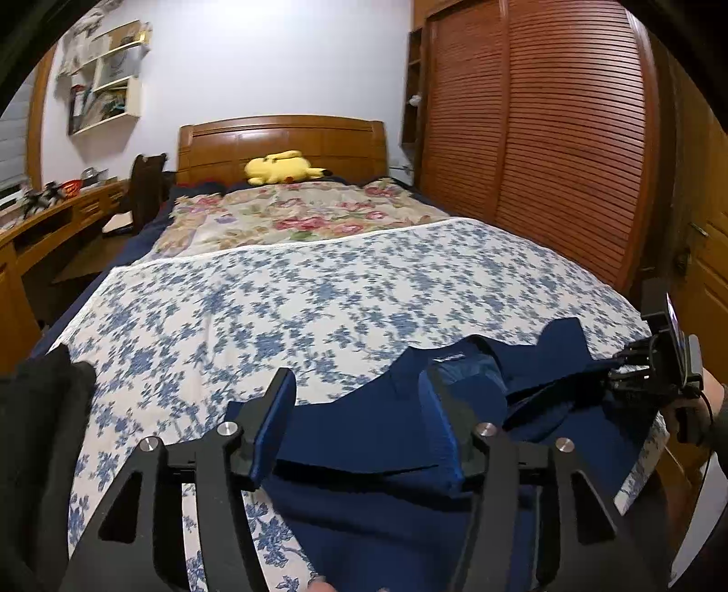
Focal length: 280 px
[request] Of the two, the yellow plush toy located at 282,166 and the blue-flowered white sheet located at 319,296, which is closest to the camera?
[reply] The blue-flowered white sheet
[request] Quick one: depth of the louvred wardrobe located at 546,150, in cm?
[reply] 81 cm
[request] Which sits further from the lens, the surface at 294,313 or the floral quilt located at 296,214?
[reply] The floral quilt located at 296,214
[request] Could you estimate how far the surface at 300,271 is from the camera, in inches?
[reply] 26 in
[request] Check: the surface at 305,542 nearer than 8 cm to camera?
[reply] No
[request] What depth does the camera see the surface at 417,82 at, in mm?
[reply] 1594 mm
